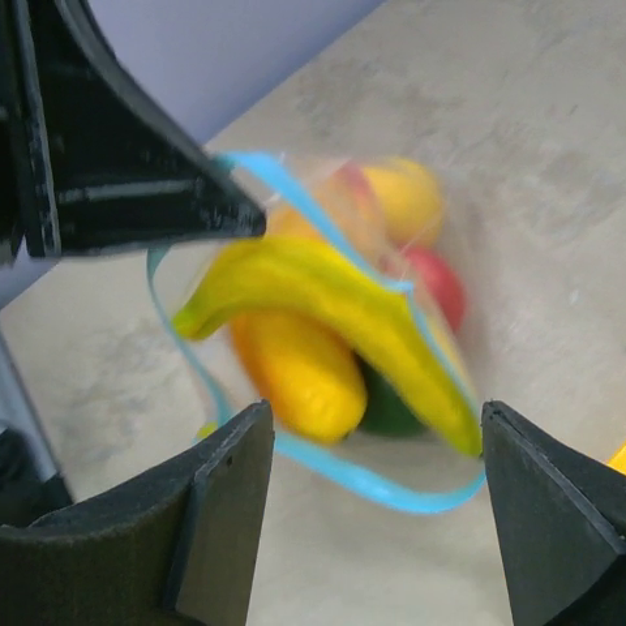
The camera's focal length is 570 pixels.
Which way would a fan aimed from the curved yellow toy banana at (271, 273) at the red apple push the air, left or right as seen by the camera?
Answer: right
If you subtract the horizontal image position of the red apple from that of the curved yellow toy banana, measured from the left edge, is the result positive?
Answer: no
